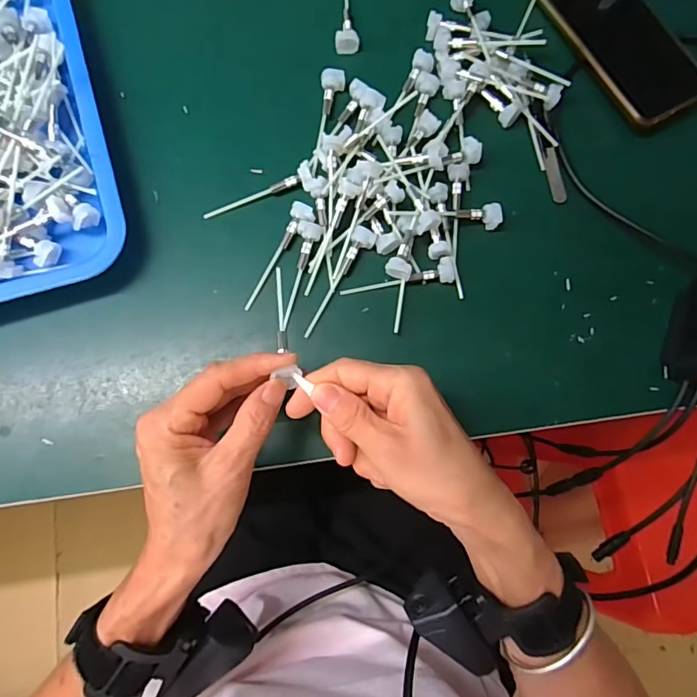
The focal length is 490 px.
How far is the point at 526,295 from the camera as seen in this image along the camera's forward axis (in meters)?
0.374

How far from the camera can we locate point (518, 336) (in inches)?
14.48

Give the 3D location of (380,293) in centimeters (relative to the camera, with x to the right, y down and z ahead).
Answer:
(2.5, -4.1, 36.8)

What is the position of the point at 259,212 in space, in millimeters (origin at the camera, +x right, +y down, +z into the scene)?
(-67, -103, 376)

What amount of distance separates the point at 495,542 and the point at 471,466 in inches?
1.64

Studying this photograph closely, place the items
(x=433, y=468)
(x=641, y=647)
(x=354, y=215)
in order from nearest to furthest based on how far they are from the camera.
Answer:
(x=433, y=468) → (x=354, y=215) → (x=641, y=647)

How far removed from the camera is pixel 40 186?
14.12 inches

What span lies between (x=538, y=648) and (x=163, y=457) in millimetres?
229

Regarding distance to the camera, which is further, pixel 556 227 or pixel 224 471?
pixel 556 227

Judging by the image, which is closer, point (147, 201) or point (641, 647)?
point (147, 201)

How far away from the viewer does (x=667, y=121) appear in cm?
38.9

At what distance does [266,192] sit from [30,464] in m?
0.254

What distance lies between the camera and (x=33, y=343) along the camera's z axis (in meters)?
0.362

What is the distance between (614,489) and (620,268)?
391 millimetres

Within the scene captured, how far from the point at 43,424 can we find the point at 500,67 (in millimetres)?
442

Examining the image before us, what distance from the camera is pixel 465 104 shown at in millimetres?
386

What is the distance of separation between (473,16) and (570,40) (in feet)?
0.274

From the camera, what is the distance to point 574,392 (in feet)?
1.182

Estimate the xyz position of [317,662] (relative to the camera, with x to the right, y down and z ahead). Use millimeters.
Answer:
(-22, 230, 357)

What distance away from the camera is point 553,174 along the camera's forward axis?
38.8 cm

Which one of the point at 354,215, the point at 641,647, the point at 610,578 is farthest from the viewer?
the point at 641,647

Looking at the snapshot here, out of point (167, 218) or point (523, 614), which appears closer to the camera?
point (523, 614)

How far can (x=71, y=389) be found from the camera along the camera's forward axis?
0.354m
